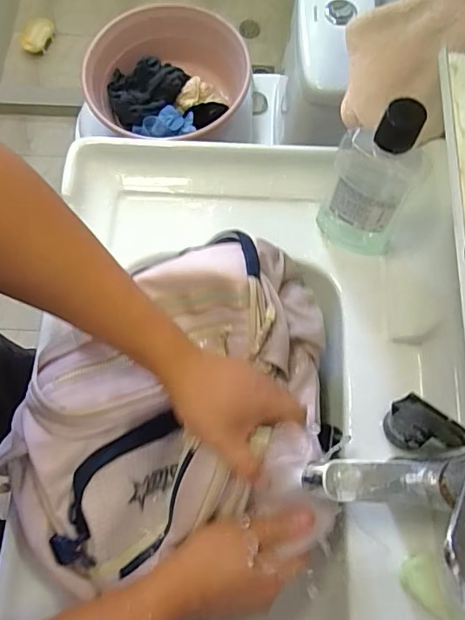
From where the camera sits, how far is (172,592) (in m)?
0.41

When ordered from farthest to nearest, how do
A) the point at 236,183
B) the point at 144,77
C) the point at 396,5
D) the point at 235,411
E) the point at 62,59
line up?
the point at 62,59 > the point at 144,77 > the point at 236,183 > the point at 396,5 > the point at 235,411

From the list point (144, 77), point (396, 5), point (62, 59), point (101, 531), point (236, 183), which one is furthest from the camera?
point (62, 59)

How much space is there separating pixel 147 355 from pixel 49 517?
0.658 ft

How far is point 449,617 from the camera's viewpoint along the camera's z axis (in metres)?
0.44

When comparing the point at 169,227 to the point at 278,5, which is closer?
the point at 169,227

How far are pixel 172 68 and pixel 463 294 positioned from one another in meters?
1.03

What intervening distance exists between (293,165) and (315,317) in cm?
21.0

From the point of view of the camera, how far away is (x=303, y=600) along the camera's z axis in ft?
1.96

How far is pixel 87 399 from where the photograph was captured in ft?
1.56

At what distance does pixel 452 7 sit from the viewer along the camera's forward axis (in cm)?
47.3

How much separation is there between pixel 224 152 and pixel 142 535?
461mm

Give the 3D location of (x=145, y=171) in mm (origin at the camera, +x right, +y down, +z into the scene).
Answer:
(-114, -181, 638)

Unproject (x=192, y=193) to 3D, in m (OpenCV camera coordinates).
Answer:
(-0.054, -0.154, 0.647)

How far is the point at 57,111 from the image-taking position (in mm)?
1709

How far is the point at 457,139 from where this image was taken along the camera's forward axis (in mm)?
328

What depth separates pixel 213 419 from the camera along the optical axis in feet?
1.39

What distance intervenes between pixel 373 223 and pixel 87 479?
1.340ft

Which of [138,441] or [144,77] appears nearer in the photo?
[138,441]

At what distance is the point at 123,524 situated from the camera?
49.1cm

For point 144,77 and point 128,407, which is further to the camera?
point 144,77

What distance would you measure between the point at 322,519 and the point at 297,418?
96mm

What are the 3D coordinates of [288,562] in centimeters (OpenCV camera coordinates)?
(5.2, 23.5, 45.4)
